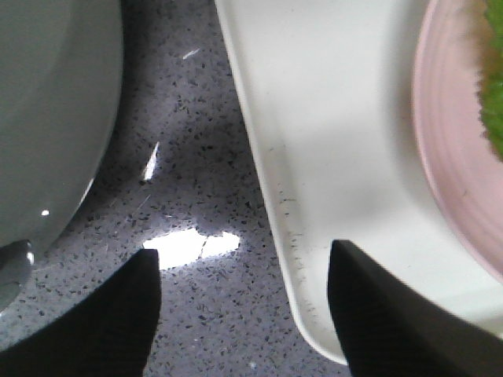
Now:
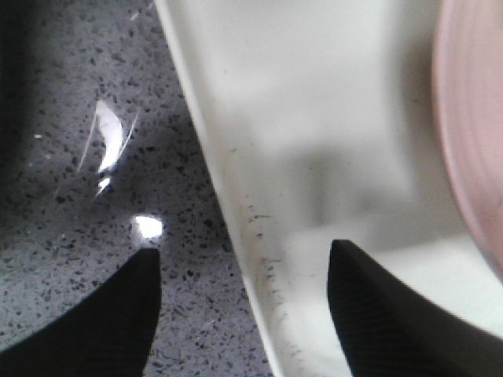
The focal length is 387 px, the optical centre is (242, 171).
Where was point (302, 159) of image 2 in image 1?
[320, 159]
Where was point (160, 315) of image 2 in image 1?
[208, 276]
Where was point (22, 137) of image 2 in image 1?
[119, 135]
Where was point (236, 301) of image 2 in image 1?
[266, 267]
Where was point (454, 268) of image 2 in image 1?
[435, 247]
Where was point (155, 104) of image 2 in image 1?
[216, 115]
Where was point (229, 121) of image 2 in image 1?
[269, 128]
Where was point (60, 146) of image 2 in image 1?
[145, 143]
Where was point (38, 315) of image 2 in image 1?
hidden
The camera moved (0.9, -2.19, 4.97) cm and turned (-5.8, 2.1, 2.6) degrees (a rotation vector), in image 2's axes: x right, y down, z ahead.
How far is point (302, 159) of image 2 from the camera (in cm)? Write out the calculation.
Same point in image 1: (320, 159)
Lens distortion: small
Corrected for the turn = (320, 159) rotated by (5.8, -2.1, -2.6) degrees = (304, 117)
Shift in y = 117 - 159 = -42 px
Pixels from centre = 117 - 171 = -54 px
Depth = (focal length × move down - pixels from centre × move ahead) / shift = (387 × (-2.19) - (-54) × 4.97) / (-42) = (-847.53 - (-268.38)) / (-42) = -579.15 / (-42) = 13.8 cm
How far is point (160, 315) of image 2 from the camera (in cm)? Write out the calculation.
Same point in image 1: (208, 276)
Lens distortion: small
Corrected for the turn = (208, 276) rotated by (5.8, -2.1, -2.6) degrees = (198, 237)
Shift in y = 237 - 315 = -78 px
Pixels from centre = 237 - 171 = 66 px
Depth = (focal length × move down - pixels from centre × move ahead) / shift = (387 × (-2.19) - 66 × 4.97) / (-78) = (-847.53 - 328.02) / (-78) = -1175.55 / (-78) = 15.1 cm
